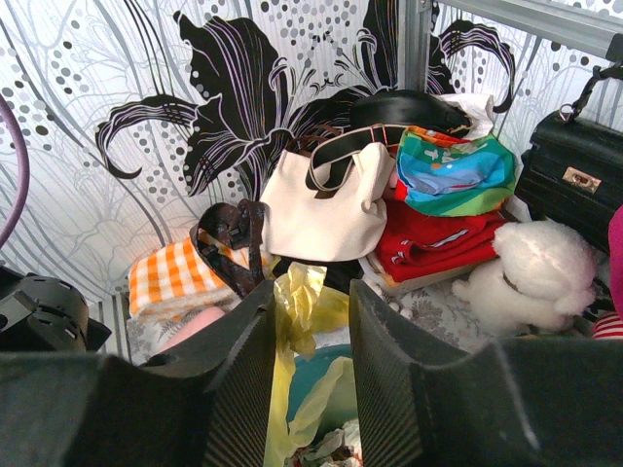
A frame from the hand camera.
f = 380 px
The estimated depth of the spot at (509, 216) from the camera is 27.9 in.
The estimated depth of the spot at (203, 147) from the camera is 28.2 in.
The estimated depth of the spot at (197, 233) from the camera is 30.1 in.
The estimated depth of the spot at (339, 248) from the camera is 25.3 in.
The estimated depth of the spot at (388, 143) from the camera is 25.8 in.
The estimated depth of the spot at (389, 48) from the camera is 29.5 in.
